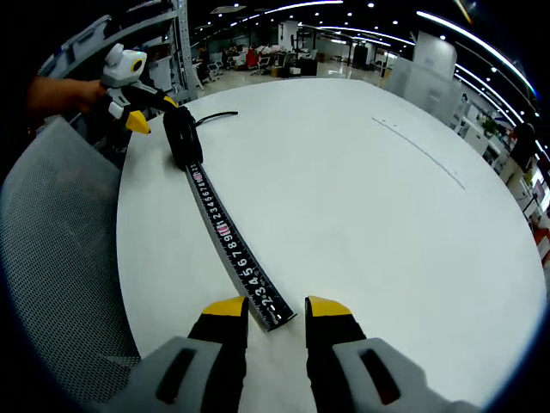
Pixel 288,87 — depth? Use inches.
Close to 21.3 inches.
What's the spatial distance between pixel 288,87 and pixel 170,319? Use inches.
Straight line: 27.6 inches.
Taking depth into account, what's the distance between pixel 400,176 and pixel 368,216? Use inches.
About 4.9 inches.
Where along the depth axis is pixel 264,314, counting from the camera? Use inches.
Approximately 4.8 inches.
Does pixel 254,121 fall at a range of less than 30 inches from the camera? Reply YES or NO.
YES
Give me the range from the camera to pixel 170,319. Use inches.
Roughly 4.9 inches from the viewpoint.
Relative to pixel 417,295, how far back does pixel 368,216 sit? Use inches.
2.4 inches behind.
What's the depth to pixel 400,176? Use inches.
That's 9.7 inches.
